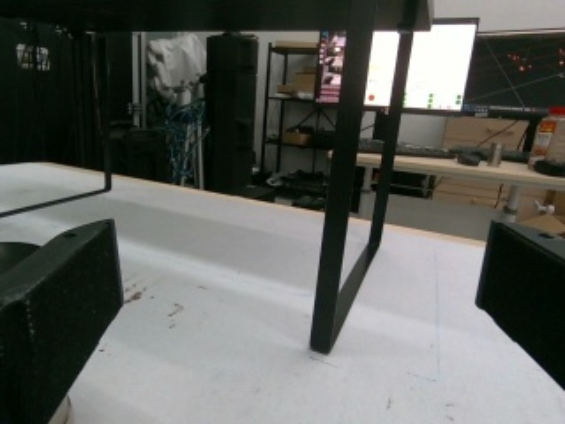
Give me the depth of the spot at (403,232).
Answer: The camera is 17.5 inches from the spot at (403,232).
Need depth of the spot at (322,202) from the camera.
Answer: Estimated at 70.6 inches.
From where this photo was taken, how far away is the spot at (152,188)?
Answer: The spot at (152,188) sits about 21.4 inches away.
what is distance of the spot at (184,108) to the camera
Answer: Estimated at 95.6 inches.
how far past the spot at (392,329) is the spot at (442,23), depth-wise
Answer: The spot at (442,23) is farther by 48.9 inches.
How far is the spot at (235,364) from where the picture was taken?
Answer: The depth is 7.9 inches.
